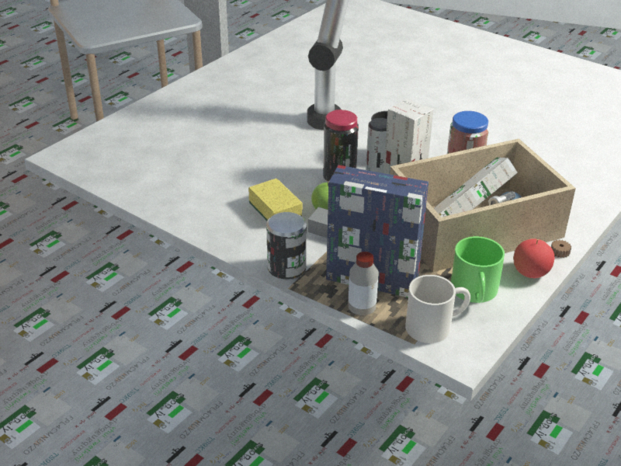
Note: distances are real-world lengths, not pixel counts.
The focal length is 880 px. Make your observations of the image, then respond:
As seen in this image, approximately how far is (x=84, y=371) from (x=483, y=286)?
48.63 inches

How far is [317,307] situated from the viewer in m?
1.596

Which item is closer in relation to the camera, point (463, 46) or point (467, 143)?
point (467, 143)

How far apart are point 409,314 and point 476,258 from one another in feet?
0.714

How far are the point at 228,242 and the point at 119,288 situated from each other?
96.5cm

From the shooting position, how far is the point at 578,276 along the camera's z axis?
267.5cm

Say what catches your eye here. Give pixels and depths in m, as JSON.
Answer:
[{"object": "gear", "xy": [561, 248], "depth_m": 1.713}, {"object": "mug", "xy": [432, 316], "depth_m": 1.485}]

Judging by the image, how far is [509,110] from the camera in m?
2.187

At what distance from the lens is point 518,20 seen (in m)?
4.201

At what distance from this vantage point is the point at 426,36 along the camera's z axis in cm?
253.4

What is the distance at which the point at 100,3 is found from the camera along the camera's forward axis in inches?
124.26

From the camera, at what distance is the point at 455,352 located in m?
1.507

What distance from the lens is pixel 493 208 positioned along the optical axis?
164.1 centimetres

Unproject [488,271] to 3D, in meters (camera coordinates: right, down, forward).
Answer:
(0.318, 0.068, 1.565)

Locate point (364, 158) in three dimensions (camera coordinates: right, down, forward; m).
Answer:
(0.123, -0.169, 2.001)

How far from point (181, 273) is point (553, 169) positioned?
1.293 m

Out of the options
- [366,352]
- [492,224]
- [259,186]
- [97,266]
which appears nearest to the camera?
[492,224]

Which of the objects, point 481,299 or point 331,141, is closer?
point 481,299
